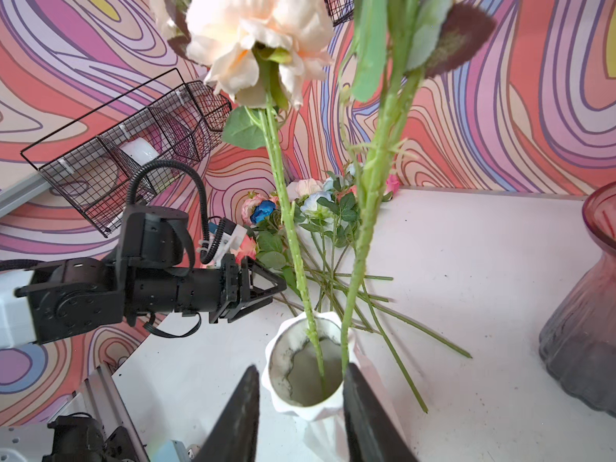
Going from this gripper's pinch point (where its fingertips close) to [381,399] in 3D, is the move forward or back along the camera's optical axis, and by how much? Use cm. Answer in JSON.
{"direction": "forward", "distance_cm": 13.5}

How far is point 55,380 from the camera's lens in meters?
0.542

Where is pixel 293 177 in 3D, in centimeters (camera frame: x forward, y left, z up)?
(96.1, 5.8, 18.5)

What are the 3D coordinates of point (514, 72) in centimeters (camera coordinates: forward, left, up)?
(45.0, -34.6, 25.0)

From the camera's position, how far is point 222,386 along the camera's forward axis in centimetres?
45.2

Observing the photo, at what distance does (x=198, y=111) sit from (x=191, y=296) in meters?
0.520

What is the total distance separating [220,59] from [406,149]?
23.61 inches

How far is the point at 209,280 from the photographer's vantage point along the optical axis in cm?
33.4

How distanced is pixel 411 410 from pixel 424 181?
1.614 ft

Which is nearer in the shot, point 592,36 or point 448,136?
point 592,36

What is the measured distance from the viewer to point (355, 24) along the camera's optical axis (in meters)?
0.101

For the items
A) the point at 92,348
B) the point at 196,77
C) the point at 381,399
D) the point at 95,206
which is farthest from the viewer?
the point at 196,77

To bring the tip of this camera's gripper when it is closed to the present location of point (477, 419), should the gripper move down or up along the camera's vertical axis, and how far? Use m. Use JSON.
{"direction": "down", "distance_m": 0.156}

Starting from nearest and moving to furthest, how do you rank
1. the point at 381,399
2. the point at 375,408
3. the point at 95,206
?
the point at 375,408
the point at 381,399
the point at 95,206

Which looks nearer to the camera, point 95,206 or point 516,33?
point 516,33

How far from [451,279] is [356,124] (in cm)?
42.6

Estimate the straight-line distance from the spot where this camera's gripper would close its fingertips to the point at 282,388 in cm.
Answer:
10.6

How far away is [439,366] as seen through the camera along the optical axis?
36.3cm

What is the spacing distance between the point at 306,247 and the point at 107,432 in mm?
514

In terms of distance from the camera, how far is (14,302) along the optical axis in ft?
0.704

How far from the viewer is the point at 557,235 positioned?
439 mm

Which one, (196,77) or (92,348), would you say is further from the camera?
(196,77)

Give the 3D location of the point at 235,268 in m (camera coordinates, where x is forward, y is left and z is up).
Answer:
(0.349, 0.100, -0.048)

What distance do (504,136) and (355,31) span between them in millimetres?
552

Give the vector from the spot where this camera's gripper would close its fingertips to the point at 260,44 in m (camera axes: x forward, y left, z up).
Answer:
(0.031, 0.018, 0.136)

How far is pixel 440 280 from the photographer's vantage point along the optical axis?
1.485 feet

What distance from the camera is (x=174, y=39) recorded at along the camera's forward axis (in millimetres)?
135
